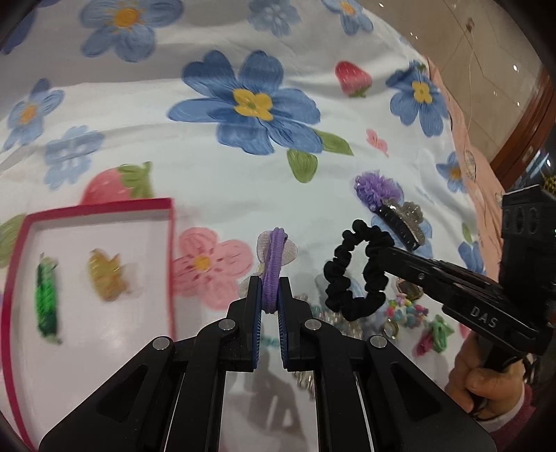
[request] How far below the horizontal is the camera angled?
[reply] 54°
